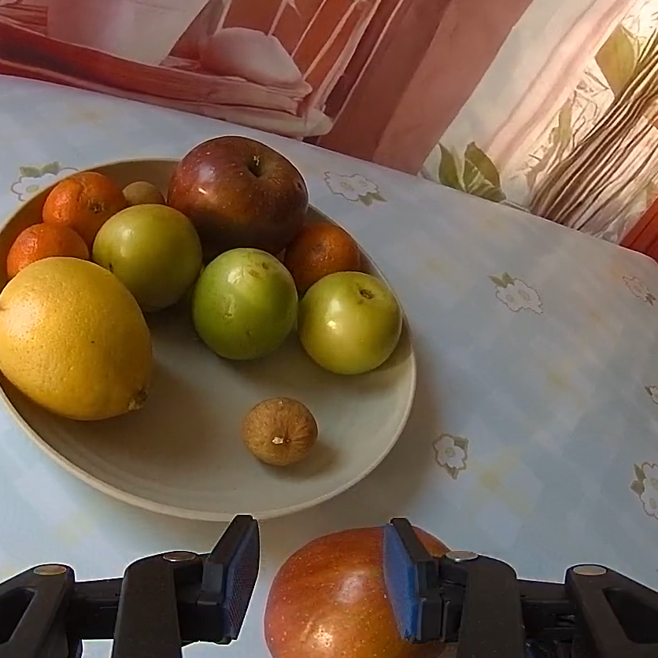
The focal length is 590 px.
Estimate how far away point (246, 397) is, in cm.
24.5
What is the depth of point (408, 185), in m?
0.421
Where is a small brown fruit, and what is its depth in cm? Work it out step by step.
Pixel: (279, 428)
Edge pixels: (242, 431), (317, 431)
Size in the image = 317 - 242 = 75 px
True size ≈ 2.8 cm
Distance = focal length · true size / size in the image = 590 · 2.8 / 75 = 22.0 cm
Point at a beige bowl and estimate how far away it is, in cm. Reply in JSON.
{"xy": [174, 456], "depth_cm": 21.7}
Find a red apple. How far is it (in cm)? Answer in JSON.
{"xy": [244, 197], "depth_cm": 24.3}
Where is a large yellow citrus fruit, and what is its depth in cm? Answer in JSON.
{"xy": [69, 336], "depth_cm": 17.4}
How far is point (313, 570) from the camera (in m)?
0.171
